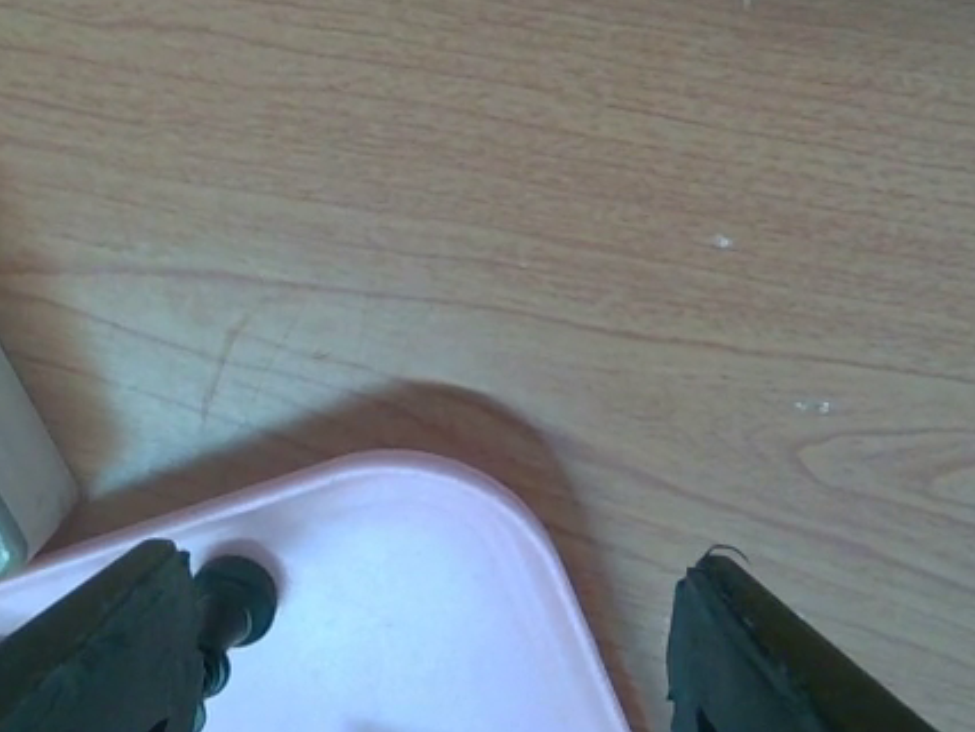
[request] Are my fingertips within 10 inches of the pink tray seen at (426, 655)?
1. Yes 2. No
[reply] 1
